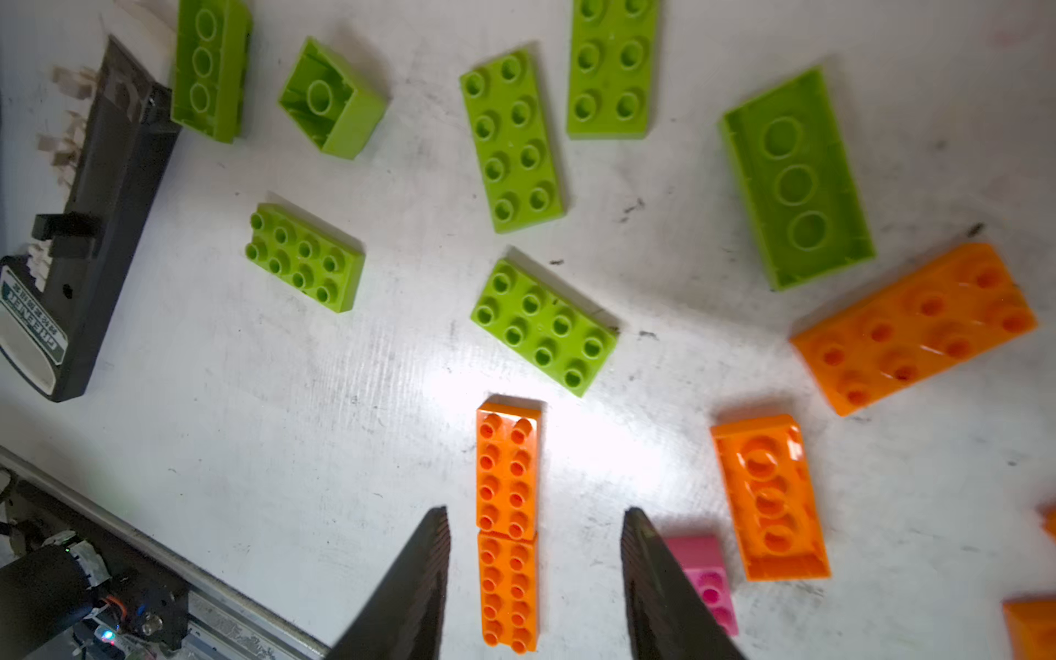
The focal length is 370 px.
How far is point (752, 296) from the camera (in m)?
0.15
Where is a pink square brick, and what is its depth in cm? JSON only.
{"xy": [698, 551], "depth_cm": 16.8}
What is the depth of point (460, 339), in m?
0.19
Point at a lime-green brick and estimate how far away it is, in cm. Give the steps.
Pixel: (298, 253)
Endpoints: (251, 226), (357, 287)
Apparent size = √((357 - 251)² + (287 - 226)²) = 122 px
Actual size ≈ 6.4 cm
Distance from the camera = focal length · actual size / apparent size = 370 · 6.4 / 122 = 19.4 cm
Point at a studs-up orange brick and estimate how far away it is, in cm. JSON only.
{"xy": [955, 310], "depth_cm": 12.8}
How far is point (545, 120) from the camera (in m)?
0.16
